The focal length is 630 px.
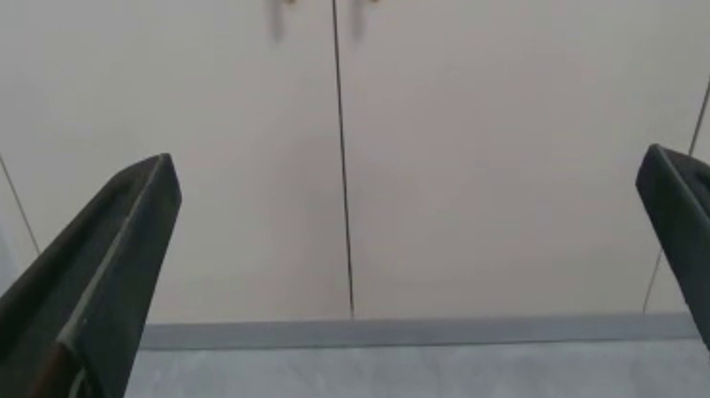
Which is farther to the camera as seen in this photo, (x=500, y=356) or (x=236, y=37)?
(x=500, y=356)

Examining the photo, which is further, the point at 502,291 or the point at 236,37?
the point at 502,291

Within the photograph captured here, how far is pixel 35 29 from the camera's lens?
60.4cm

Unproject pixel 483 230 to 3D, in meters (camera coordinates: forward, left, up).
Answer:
(0.744, -0.153, -0.038)

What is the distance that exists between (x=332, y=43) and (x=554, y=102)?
23.9 cm

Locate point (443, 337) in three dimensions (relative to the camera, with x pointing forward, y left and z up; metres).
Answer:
(0.919, -0.129, -0.207)

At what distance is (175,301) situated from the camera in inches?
32.17

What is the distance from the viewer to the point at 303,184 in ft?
2.323

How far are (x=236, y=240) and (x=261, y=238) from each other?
0.031m

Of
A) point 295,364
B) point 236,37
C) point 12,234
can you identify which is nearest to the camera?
point 236,37

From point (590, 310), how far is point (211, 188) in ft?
1.693

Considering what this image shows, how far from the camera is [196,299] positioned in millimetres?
815

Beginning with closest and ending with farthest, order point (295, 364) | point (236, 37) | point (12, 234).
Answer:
1. point (236, 37)
2. point (12, 234)
3. point (295, 364)

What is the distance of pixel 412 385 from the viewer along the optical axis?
2.879ft

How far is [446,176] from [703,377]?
1.694ft

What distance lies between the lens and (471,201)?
72.0 cm

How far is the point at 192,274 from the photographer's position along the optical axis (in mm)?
789

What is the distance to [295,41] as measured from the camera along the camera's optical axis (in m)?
0.610

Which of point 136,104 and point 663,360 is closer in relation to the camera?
point 136,104

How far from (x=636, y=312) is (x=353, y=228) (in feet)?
1.325

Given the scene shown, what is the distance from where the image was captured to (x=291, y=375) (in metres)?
0.895

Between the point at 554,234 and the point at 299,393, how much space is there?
41.5 centimetres

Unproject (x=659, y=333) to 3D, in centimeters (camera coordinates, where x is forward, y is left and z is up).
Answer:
(91.8, -45.7, -20.3)
